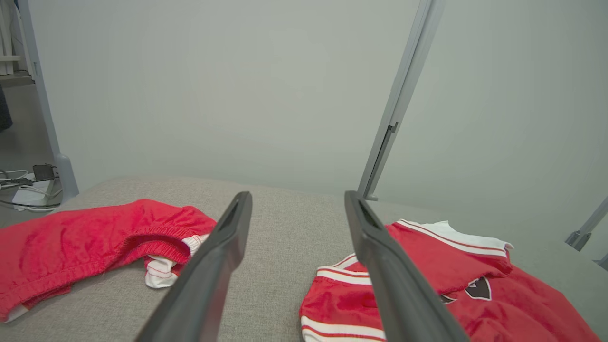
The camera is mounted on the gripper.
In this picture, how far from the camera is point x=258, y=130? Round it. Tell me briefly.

Maybe 27 inches.

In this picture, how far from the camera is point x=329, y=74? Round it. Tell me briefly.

Maybe 25 inches.

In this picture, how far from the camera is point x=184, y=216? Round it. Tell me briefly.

Maybe 11 inches.

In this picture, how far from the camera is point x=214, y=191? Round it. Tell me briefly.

Maybe 17 inches.

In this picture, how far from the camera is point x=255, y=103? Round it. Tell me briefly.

Maybe 26 inches.

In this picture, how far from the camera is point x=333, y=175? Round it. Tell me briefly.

Maybe 31 inches.

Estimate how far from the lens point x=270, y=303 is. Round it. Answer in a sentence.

It's 10 inches away.

